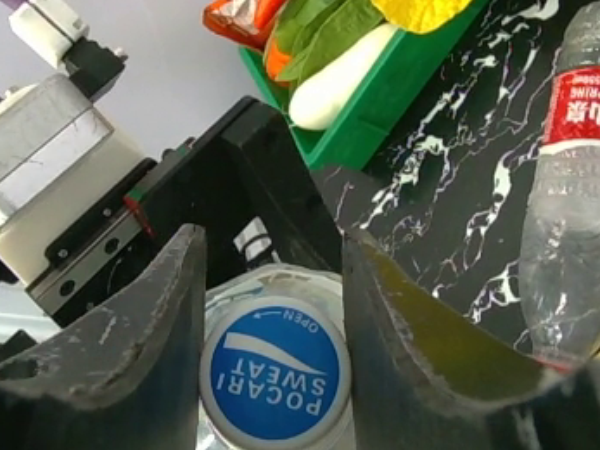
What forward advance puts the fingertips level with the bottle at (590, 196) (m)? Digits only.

0.139

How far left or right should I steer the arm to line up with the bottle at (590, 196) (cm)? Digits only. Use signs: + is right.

+16.7

